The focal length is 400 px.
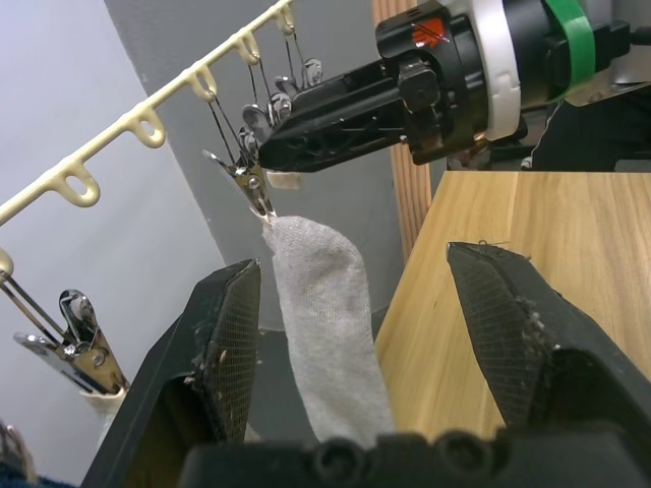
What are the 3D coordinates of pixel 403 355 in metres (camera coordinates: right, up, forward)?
(0.060, -0.094, 0.326)

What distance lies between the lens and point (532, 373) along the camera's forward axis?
0.07 metres

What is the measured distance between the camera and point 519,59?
14.5 centimetres

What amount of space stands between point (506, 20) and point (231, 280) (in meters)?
0.13

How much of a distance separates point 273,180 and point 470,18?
0.10 m

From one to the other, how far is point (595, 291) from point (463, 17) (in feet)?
0.98

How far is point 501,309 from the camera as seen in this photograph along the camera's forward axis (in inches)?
3.00

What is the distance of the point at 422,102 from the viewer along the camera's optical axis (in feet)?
0.49

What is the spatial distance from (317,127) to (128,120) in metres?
0.08

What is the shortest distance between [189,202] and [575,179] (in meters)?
0.88

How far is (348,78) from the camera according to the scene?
0.17 meters

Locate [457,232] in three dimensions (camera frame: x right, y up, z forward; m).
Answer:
(0.141, 0.009, 0.445)

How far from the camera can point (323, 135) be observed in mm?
160

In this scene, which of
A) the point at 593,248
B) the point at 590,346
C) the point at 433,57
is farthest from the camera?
the point at 593,248

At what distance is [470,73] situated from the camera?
0.485ft

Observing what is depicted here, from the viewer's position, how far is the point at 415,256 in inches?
16.58

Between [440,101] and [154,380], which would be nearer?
[154,380]

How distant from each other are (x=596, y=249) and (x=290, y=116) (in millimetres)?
358

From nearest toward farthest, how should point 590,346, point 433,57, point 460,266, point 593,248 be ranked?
point 590,346 → point 460,266 → point 433,57 → point 593,248

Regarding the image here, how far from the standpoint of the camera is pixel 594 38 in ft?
0.46

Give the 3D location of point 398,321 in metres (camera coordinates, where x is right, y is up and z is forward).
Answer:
(0.060, -0.072, 0.353)

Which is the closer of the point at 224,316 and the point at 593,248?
the point at 224,316
